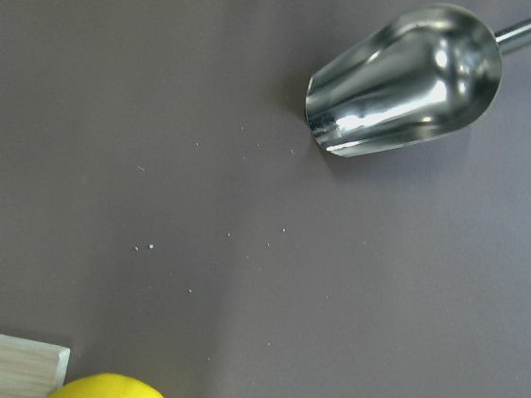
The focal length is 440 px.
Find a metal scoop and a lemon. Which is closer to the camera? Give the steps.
Metal scoop: at (421, 78), depth: about 33.4 cm
Lemon: at (108, 393), depth: about 28.6 cm
Comparison: 28.6 < 33.4
Closer to the camera: lemon
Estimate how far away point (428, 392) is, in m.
0.344
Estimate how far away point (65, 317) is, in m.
0.331
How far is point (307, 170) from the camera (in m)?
0.354
